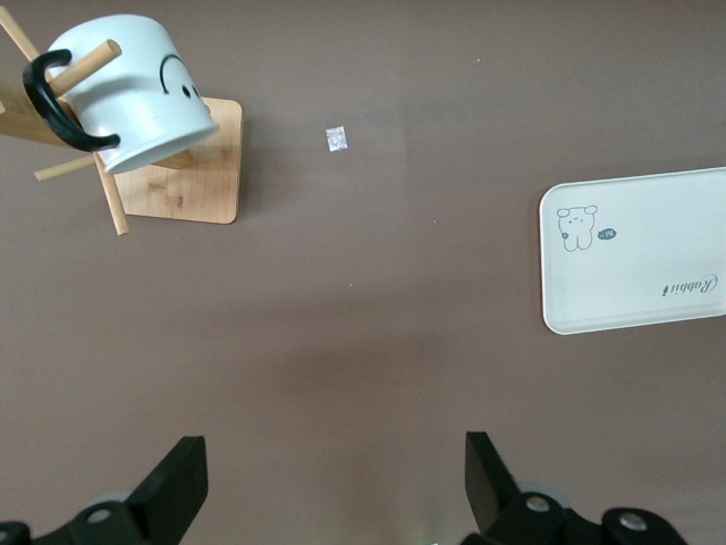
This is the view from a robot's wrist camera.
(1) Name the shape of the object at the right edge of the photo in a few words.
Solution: Rectangle with rounded corners
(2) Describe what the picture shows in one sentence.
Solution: A white mug with a black handle and a face drawn on it hangs on a wooden rack at the upper left of a brown surface, with a white tray at the right and black gripper parts along the bottom.
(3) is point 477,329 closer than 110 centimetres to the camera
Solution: yes
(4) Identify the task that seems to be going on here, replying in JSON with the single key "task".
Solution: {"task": "hanging a mug on a rack or taking it off"}
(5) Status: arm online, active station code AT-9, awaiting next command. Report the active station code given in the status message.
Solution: The active station code is AT-9.
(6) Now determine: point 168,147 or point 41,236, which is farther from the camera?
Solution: point 41,236
